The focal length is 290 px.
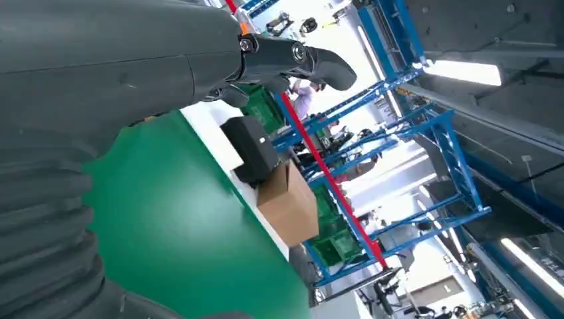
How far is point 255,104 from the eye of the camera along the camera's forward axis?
2397 millimetres

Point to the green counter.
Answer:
(172, 225)

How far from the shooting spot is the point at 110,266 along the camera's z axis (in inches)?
13.36
